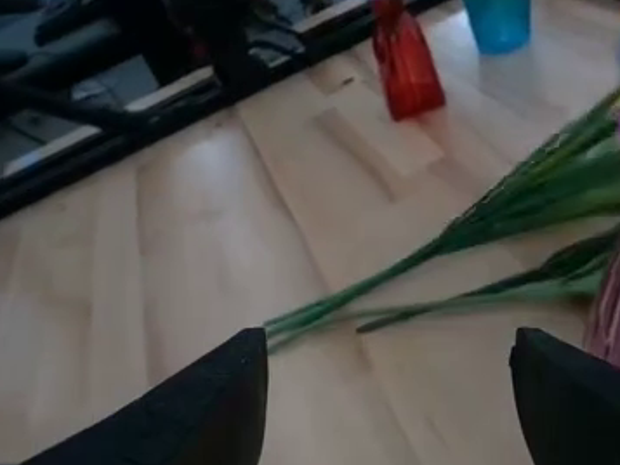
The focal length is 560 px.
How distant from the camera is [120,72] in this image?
3.435ft

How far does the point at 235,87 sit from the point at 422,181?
0.336m

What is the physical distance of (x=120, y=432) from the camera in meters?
0.066

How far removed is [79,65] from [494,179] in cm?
81.8

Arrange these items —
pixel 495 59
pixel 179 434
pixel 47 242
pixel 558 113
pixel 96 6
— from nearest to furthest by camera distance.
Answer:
pixel 179 434 < pixel 558 113 < pixel 495 59 < pixel 47 242 < pixel 96 6

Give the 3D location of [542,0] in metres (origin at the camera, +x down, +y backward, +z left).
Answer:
(-0.251, -0.603, -0.252)

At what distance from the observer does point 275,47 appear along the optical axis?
70.6 centimetres

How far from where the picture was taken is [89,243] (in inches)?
22.18

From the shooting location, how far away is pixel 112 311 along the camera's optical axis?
461 millimetres

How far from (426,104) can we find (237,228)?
0.667 feet

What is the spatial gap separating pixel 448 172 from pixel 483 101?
0.340ft

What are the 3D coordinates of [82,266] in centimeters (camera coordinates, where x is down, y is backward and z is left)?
(3.2, -53.2, 21.0)

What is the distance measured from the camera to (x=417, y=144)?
18.95 inches

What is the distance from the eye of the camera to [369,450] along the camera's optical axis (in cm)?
28.3

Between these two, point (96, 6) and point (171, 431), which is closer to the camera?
point (171, 431)

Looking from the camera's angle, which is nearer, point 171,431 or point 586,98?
point 171,431

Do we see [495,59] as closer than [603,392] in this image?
No

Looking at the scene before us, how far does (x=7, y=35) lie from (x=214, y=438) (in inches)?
53.99

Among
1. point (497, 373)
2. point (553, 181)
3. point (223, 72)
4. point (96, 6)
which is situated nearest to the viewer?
point (497, 373)

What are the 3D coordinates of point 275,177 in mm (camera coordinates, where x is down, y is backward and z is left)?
(-50, -525, 31)

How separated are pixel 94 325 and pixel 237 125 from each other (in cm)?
28.4

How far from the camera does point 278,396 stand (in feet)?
1.087

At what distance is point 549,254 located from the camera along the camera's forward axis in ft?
1.097
